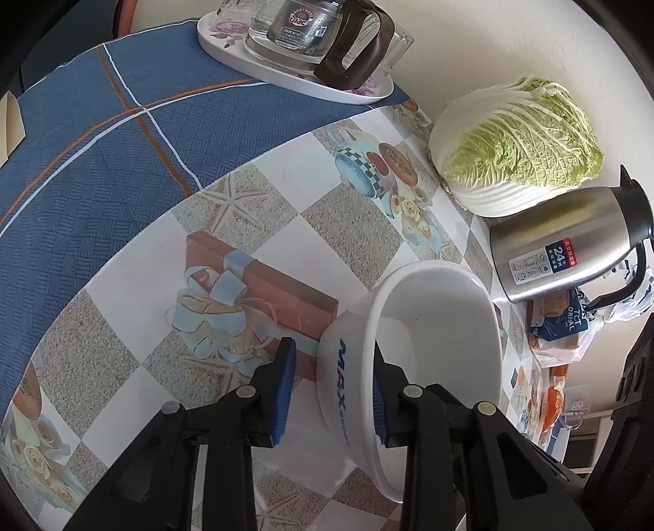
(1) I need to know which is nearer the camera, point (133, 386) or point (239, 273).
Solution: Point (133, 386)
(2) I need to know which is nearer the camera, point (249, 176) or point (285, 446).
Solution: Point (285, 446)
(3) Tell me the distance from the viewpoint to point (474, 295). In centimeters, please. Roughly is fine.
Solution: 12 centimeters
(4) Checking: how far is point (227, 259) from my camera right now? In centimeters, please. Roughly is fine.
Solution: 12 centimeters
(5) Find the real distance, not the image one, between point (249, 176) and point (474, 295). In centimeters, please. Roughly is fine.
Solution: 15 centimeters
